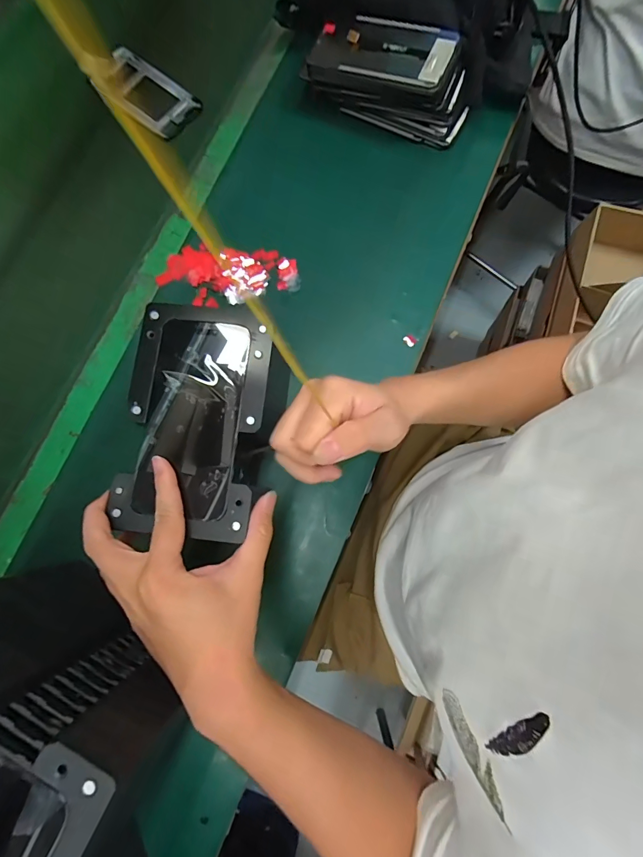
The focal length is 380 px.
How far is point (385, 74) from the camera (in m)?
0.40
